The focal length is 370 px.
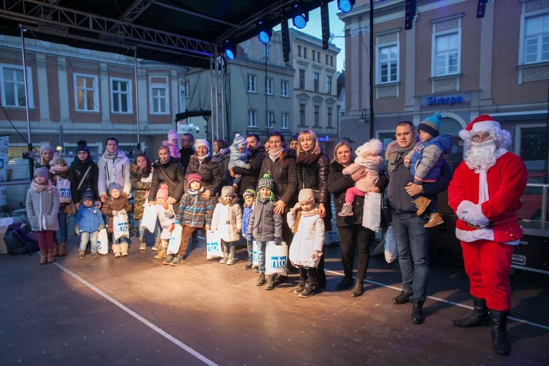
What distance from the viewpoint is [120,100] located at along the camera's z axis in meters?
23.6

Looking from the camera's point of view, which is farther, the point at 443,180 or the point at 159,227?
the point at 159,227

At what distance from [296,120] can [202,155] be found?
33732 millimetres

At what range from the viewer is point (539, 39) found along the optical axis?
15.1 metres

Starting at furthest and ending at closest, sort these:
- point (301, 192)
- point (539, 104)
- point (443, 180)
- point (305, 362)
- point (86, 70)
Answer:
point (86, 70) → point (539, 104) → point (301, 192) → point (443, 180) → point (305, 362)

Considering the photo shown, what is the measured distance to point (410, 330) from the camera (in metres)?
3.59

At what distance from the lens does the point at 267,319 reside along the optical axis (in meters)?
3.88

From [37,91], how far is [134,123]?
18.3 feet

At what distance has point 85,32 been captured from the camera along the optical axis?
8406mm

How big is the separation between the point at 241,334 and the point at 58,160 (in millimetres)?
4866

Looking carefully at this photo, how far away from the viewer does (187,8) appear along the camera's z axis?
304 inches

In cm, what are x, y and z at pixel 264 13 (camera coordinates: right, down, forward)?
(-21, -360, 792)

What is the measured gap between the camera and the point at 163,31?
28.9 feet

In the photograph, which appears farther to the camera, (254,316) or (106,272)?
(106,272)

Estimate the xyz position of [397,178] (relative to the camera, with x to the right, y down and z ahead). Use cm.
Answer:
(129, -5, 392)

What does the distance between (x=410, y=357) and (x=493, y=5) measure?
1779 centimetres

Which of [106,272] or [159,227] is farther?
[159,227]

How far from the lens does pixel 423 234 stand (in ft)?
12.3

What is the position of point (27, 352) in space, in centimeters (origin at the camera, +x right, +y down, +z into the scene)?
(-222, 152, 334)

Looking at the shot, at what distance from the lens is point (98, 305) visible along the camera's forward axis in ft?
14.3

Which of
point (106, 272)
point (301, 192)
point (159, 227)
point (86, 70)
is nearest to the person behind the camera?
point (301, 192)

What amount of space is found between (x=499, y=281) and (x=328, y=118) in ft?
137

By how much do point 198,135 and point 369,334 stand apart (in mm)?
24095
